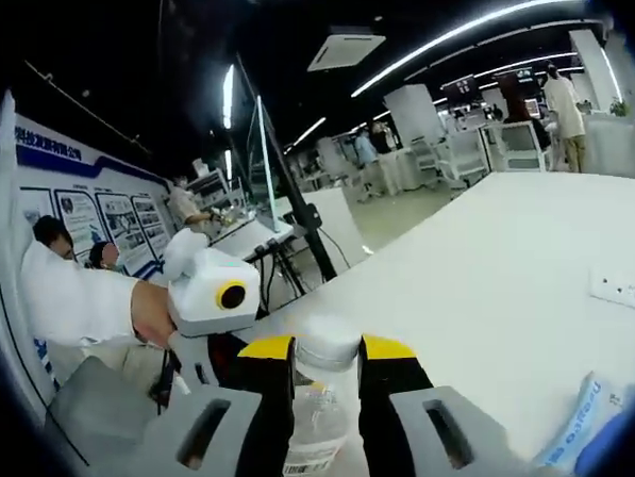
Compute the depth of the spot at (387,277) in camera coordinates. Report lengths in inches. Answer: About 15.7 in
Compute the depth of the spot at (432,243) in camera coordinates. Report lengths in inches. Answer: About 17.3 in
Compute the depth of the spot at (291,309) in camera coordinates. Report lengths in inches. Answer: About 16.8 in
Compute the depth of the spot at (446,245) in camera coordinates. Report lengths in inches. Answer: About 15.9 in
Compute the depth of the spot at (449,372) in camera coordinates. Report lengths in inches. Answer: About 6.9 in
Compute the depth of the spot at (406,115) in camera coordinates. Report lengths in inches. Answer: About 168.8 in
